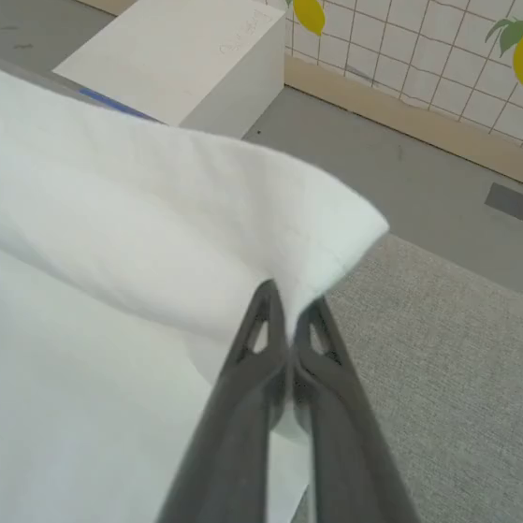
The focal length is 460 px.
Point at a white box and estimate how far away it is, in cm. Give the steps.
Position in the image: (176, 47)
Edge pixels: (109, 23), (281, 88)
Size in pixels = sqrt((281 - 109)**2 + (88 - 23)**2) = 184 px
Physical size ~ 30.0 cm
Depth = focal length * physical size / size in pixels = 460 * 30.0 / 184 = 75.0 cm
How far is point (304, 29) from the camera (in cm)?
73.4
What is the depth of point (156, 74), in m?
0.655
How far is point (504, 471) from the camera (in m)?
0.194
